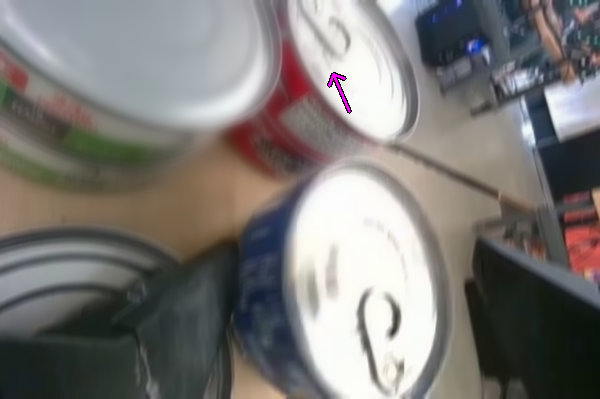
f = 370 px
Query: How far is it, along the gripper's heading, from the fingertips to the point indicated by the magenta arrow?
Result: 63 mm
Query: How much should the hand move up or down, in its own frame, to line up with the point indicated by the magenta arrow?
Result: up: 50 mm
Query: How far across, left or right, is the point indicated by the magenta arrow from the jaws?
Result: left: 10 mm
